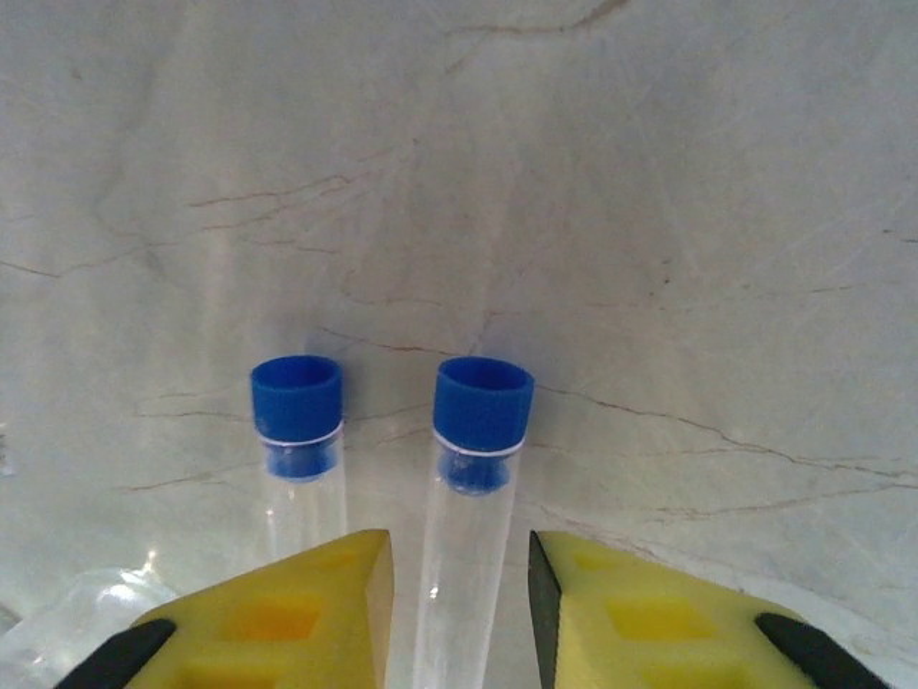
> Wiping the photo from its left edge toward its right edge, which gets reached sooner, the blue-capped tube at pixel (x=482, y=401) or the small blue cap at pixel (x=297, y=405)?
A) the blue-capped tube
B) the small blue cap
B
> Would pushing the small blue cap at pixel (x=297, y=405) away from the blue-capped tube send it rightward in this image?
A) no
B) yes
A
